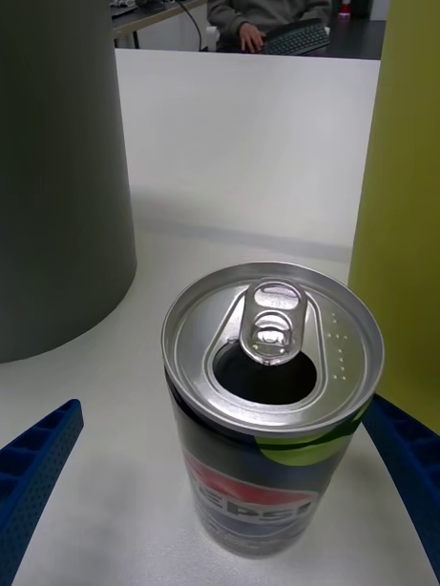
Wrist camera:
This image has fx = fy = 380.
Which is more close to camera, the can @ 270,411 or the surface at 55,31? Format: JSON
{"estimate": "can @ 270,411"}

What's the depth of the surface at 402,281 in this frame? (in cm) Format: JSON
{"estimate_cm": 12.8}

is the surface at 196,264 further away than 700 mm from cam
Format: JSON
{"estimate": false}

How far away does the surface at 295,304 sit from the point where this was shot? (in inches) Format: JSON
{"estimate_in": 3.7}

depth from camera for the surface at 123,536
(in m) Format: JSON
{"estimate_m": 0.146}

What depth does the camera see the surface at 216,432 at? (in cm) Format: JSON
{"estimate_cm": 7.8}

